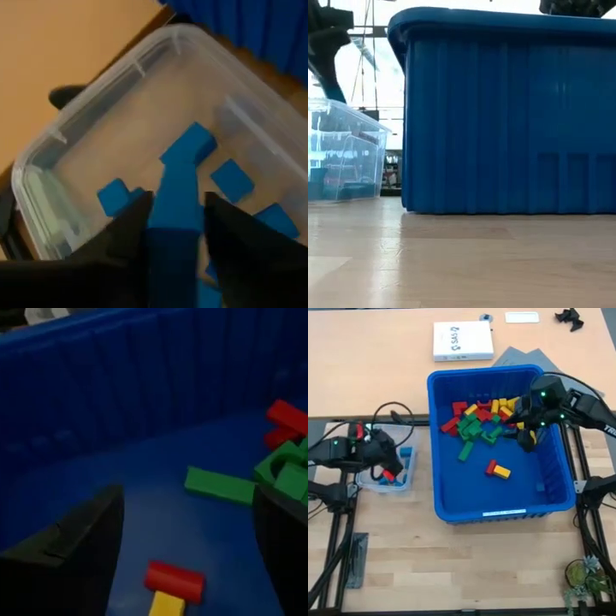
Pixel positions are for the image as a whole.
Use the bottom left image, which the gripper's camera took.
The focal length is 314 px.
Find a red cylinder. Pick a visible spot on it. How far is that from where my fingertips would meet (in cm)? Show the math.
Where the fingertips would meet: pixel (189, 496), depth ≈ 10.9 cm
Red cylinder: pixel (175, 580), depth ≈ 31.6 cm
Forward = object depth − fingertip depth = 31.6 − 10.9 = 20.7 cm
Right of the fingertips ≈ 0.5 cm
Down from the fingertips ≈ 12.1 cm
Straight-line distance = √(forward² + right² + down²) = √(20.7² + 0.5² + 12.1²) = 24.0 cm
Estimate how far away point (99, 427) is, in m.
0.405
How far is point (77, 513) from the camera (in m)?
0.081
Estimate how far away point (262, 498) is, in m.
0.095
